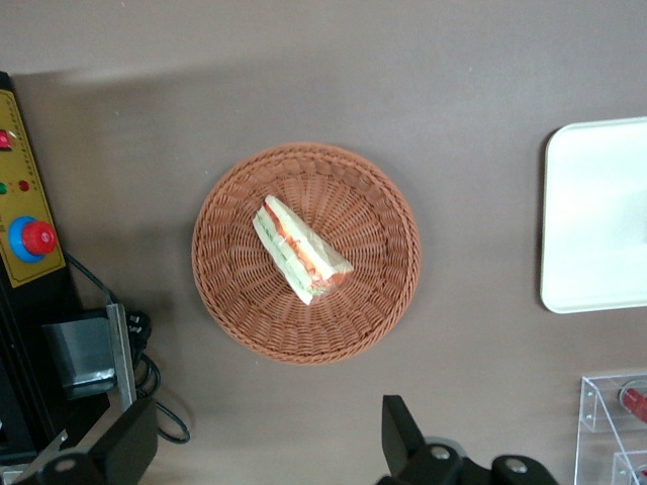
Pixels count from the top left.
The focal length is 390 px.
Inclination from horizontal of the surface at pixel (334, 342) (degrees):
54
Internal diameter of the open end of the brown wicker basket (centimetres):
27.5
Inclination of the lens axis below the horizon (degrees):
77
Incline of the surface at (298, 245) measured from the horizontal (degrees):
37
